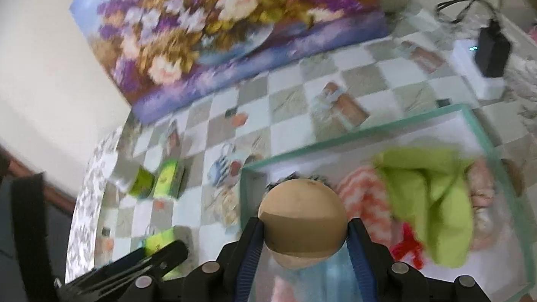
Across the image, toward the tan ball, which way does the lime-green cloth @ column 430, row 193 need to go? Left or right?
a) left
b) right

a) left

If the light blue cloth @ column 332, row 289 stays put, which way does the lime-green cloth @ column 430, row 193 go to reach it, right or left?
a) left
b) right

a) left

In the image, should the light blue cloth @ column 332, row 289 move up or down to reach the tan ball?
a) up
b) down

a) up

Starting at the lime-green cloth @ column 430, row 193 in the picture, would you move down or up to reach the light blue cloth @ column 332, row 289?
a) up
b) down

b) down

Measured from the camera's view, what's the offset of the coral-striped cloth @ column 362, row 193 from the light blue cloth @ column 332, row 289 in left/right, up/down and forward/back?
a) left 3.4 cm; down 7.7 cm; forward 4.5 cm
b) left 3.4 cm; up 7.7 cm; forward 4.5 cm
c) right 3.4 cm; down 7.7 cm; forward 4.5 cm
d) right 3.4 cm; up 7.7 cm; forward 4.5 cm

d) right 3.4 cm; up 7.7 cm; forward 4.5 cm

